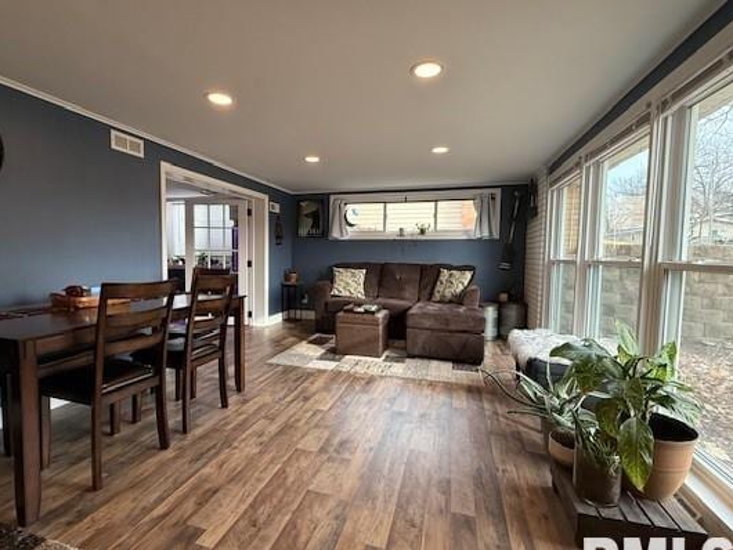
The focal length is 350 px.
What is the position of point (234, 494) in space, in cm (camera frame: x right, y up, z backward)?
(-63, -103, -163)

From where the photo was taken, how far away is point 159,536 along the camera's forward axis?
135 centimetres

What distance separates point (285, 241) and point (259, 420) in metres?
4.03

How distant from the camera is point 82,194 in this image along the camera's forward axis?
268 cm

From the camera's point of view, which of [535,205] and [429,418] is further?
[535,205]

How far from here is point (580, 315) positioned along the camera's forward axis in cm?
316

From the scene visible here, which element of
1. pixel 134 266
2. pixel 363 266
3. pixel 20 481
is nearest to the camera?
pixel 20 481

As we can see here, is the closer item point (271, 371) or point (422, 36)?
point (422, 36)

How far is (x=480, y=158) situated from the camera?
3940 mm

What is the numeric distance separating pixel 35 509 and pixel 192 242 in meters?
4.48

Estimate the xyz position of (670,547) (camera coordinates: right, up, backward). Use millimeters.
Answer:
(1117, -1010, -1350)

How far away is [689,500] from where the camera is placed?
1567 mm

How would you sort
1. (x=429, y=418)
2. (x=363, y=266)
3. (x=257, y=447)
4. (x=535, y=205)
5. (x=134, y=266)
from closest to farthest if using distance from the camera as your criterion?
1. (x=257, y=447)
2. (x=429, y=418)
3. (x=134, y=266)
4. (x=535, y=205)
5. (x=363, y=266)

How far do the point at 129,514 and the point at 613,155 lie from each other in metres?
3.64

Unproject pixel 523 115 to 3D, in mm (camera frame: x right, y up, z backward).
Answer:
(1185, 1220, -2739)

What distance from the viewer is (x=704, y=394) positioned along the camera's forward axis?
174 cm

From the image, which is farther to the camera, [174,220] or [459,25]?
[174,220]

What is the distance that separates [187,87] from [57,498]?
7.76 feet

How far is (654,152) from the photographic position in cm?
197

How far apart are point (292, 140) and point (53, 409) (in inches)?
114

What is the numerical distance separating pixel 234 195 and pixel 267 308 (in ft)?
5.81

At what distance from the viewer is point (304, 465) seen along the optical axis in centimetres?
188

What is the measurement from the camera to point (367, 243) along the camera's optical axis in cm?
592
